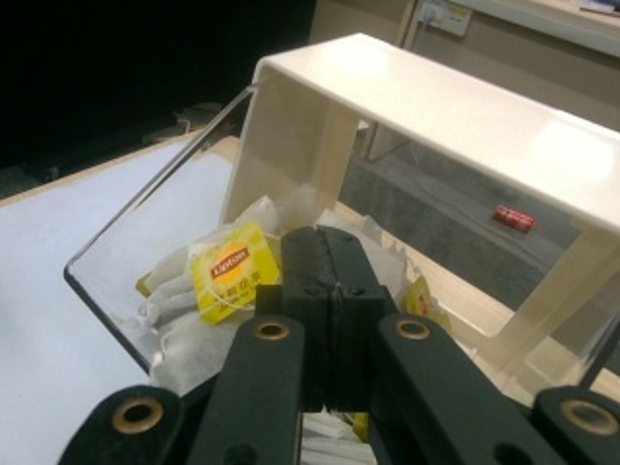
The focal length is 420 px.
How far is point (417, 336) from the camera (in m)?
0.069
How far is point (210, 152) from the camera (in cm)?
15.7
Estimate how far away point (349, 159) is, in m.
0.203
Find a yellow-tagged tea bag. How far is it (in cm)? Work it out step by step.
Position in the image: (235, 266)
Endpoints: (196, 291), (269, 251)
Size in pixels = √((269 − 196)² + (291 − 251)²) = 83 px
Real size ≈ 2.8 cm
Distance from the camera = focal length × real size ÷ size in pixels = 420 × 2.8 ÷ 83 = 14.2 cm
